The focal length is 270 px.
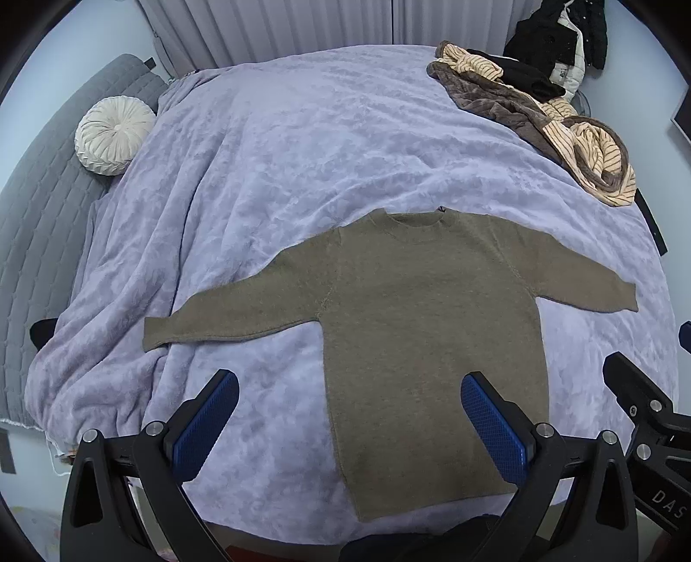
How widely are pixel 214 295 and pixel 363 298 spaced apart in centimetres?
28.9

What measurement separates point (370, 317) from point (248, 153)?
21.74 inches

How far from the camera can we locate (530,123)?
1.659 ft

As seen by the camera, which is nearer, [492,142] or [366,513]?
[366,513]

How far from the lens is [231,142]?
65.4cm

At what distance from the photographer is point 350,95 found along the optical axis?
26.43 inches

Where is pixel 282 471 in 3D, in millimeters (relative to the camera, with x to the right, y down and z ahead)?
(-108, 293, 363)

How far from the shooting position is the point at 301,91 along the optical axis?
721 millimetres

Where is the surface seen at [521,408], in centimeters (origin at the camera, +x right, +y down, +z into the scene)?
(29.1, 19.0, 34.8)

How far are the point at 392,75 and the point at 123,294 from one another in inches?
41.03

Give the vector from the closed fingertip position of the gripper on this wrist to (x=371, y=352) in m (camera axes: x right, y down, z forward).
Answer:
(0.038, 0.059, 0.292)

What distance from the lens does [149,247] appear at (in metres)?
0.467

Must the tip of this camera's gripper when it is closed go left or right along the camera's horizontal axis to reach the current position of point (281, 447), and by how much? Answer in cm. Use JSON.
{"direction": "left", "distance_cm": 11.0}

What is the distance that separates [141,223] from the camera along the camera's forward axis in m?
0.519

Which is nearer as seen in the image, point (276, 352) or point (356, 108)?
point (276, 352)

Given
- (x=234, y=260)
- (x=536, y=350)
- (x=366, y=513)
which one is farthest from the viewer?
(x=234, y=260)

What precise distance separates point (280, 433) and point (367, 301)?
26.9 cm

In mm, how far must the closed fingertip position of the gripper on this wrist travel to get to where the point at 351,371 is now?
298

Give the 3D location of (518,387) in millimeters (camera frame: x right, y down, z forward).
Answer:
(286, 155, 363)

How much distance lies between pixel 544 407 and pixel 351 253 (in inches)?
17.97

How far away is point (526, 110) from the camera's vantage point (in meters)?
0.493

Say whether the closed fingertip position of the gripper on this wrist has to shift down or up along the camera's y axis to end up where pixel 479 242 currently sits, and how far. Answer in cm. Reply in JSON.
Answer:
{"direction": "up", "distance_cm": 13.4}

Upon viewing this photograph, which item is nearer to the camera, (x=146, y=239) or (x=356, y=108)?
(x=146, y=239)

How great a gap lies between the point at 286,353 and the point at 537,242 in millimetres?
535

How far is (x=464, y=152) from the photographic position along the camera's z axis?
0.544m

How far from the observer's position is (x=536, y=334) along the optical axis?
1.280 feet

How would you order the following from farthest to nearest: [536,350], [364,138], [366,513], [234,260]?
[364,138], [234,260], [536,350], [366,513]
